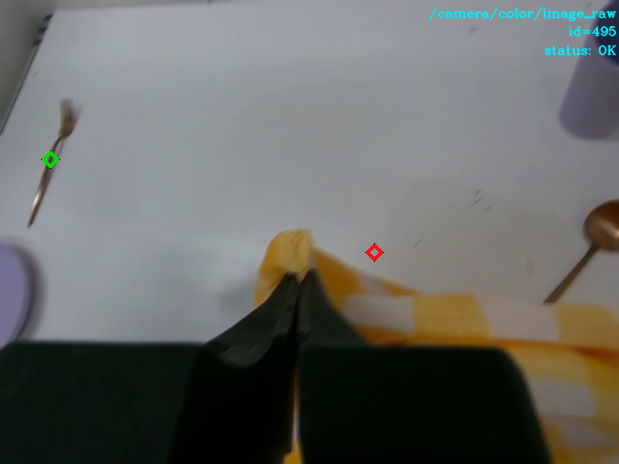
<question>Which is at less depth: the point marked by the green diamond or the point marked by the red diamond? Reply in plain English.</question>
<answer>The closer one is the point marked by the red diamond.</answer>
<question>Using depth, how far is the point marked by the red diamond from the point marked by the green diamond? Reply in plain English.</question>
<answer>About 55.8 centimetres, straight-line.</answer>
